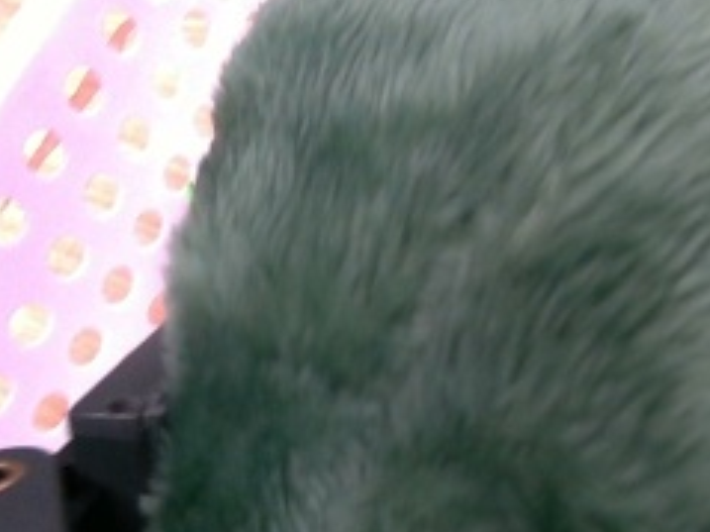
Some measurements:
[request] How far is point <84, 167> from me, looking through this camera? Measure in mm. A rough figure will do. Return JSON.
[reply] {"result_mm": 141}
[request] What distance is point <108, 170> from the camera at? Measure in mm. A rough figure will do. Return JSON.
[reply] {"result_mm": 146}
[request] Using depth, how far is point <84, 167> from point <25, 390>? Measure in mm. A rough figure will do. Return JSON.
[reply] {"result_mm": 45}
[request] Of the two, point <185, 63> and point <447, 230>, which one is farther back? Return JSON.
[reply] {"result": "point <185, 63>"}
